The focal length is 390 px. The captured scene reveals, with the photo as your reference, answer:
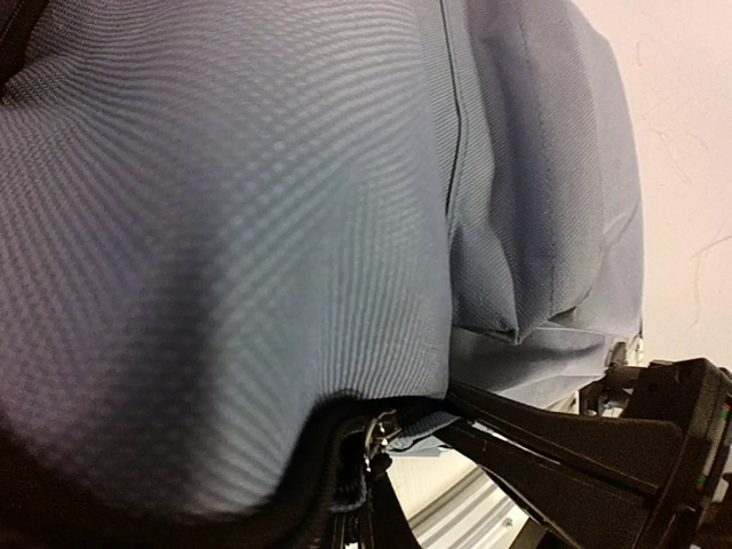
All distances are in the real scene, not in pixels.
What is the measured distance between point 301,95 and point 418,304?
2.16 inches

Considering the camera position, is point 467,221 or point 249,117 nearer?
point 249,117

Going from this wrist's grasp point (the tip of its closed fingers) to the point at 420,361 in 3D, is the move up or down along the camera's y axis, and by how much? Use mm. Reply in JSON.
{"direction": "up", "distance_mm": 28}

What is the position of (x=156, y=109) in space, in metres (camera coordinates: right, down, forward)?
(-0.036, -0.029, 0.060)

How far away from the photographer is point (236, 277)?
6.1 centimetres

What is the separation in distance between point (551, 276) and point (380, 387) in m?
0.07

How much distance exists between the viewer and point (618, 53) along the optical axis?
496mm

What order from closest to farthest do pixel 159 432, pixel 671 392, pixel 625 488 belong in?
pixel 159 432, pixel 625 488, pixel 671 392

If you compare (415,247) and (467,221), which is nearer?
(415,247)

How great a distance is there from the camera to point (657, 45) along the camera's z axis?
17.24 inches

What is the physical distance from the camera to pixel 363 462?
0.259ft

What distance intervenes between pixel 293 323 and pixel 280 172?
27 mm

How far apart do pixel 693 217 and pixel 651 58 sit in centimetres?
27.3

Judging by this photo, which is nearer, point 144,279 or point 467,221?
point 144,279

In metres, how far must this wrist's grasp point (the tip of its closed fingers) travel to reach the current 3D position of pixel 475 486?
0.27

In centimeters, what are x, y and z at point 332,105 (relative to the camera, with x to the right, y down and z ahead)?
(-0.5, -3.2, 7.3)

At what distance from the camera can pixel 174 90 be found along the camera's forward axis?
0.06 m

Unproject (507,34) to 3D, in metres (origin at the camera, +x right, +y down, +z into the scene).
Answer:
(0.064, -0.098, 0.136)

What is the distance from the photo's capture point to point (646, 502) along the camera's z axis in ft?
0.24

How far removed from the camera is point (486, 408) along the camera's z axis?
0.10 meters

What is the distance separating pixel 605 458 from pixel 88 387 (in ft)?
0.40

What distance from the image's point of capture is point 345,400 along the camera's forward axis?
0.08 metres

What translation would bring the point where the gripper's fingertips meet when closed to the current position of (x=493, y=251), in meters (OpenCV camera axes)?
(0.046, -0.057, 0.034)

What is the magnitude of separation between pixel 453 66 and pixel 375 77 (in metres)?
0.07

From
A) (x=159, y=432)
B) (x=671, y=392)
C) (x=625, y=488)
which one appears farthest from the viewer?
(x=671, y=392)

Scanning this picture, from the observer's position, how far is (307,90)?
70mm

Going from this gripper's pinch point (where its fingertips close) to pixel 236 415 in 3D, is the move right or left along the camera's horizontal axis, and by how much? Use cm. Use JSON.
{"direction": "left", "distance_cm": 2.0}
